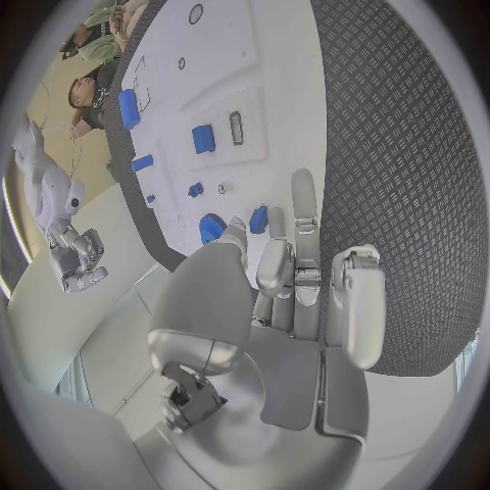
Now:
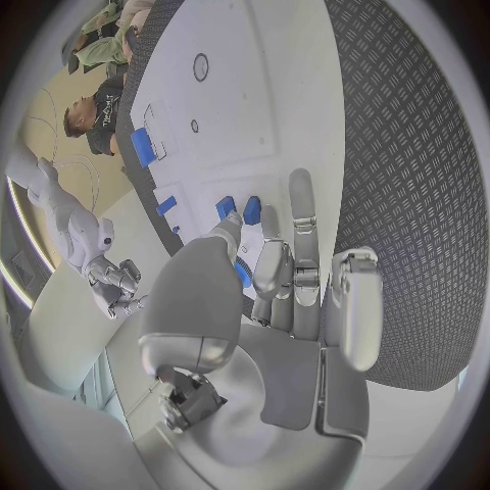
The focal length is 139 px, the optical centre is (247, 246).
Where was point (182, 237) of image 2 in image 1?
[157, 211]
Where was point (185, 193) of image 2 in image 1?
[163, 149]
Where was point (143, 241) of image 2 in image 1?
[122, 239]
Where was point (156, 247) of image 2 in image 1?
[135, 247]
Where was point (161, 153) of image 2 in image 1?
[145, 101]
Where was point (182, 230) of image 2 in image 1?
[157, 201]
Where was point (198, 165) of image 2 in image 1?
[179, 107]
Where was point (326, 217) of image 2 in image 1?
[311, 125]
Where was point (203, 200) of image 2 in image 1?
[180, 148]
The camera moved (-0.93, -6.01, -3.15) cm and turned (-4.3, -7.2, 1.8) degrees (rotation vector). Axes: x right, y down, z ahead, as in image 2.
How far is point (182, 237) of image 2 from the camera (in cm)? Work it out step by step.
Match in image 1: (157, 211)
Lens distortion: too large to triangulate
Depth by eye ≈ 32.4 cm
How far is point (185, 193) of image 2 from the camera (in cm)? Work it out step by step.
Match in image 1: (163, 149)
Lens distortion: too large to triangulate
Depth by eye ≈ 21.4 cm
